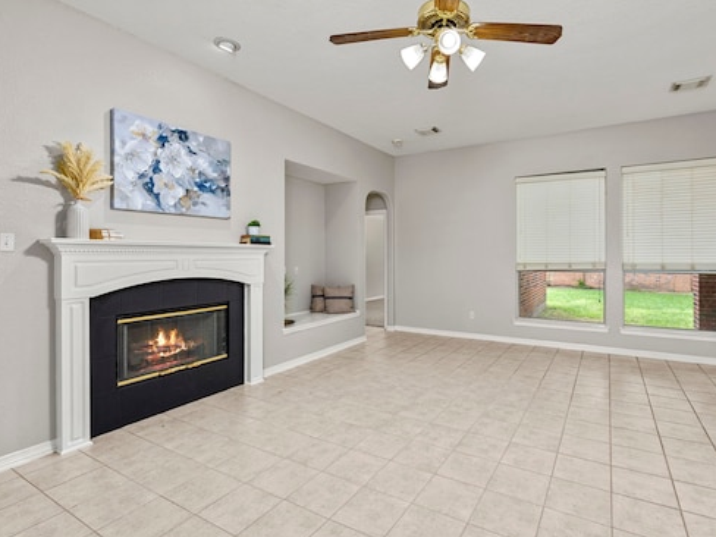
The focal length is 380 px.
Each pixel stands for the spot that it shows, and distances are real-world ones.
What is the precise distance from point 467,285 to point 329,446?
381 cm

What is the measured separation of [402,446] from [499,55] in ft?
10.2

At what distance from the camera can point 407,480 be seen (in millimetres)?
2210

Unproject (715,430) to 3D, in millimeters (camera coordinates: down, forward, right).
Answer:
(1190, 2616, 2631)

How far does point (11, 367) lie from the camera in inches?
102

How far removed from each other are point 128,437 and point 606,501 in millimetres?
3054

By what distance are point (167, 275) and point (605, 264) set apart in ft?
16.3

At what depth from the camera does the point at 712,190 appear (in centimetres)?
406

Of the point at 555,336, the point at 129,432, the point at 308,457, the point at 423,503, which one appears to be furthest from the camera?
the point at 555,336

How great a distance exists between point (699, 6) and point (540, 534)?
3.35 m

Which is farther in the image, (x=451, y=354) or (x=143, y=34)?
(x=451, y=354)

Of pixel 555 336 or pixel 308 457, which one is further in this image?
pixel 555 336

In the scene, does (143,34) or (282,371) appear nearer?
(143,34)

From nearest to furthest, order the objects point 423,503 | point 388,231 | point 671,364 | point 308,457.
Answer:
point 423,503
point 308,457
point 671,364
point 388,231

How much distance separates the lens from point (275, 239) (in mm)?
4288

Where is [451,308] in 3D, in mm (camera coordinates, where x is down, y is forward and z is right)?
(631, 5972, 1507)

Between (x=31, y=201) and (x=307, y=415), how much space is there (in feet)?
7.82

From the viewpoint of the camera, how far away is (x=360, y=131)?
16.8 feet

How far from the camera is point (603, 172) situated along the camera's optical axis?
4.67 metres

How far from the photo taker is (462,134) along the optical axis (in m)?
5.12

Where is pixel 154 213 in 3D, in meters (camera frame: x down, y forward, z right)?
(-0.46, 3.25, -1.63)

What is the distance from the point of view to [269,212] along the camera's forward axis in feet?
13.8

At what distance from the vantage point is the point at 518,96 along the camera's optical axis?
3.77 meters
